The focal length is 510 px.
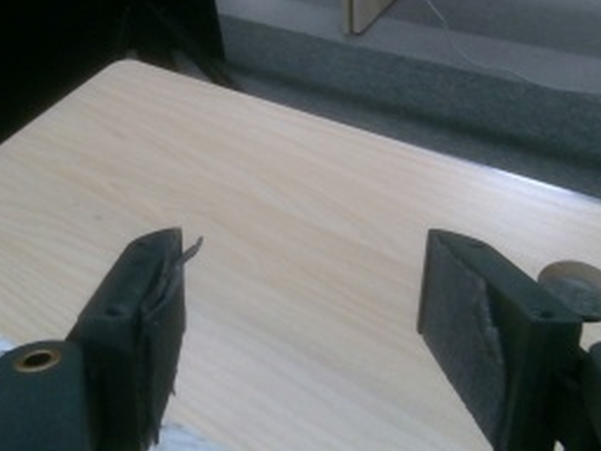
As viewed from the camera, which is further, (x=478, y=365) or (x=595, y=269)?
(x=595, y=269)

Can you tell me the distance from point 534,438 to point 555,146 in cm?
140.1

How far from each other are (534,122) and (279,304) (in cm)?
123.3

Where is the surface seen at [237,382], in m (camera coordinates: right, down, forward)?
(-0.042, 0.103, 0.330)

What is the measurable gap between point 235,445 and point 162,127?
332 millimetres

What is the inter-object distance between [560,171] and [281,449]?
1.184 meters

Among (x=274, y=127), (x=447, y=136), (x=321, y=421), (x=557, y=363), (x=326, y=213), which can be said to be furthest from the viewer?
(x=447, y=136)

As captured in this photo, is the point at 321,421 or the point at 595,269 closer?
the point at 321,421

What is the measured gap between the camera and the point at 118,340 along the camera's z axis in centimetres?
6.6

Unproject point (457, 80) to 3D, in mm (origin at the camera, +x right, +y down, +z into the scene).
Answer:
(450, -420, 1519)

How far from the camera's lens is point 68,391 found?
5.8 cm

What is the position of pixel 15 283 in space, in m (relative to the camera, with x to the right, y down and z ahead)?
(-0.236, 0.049, 0.401)

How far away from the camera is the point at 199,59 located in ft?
4.812

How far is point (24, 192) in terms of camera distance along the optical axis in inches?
18.55

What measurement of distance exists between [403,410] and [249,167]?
0.818 feet

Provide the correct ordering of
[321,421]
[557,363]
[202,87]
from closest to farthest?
[557,363] < [321,421] < [202,87]

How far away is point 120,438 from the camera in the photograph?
0.069 m

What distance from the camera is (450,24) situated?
1.709m

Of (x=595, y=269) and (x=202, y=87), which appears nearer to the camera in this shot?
(x=595, y=269)

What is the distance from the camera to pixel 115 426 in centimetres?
6.9

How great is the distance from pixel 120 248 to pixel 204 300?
95 mm

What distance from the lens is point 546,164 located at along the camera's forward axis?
1288 millimetres

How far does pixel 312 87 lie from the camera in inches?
62.44
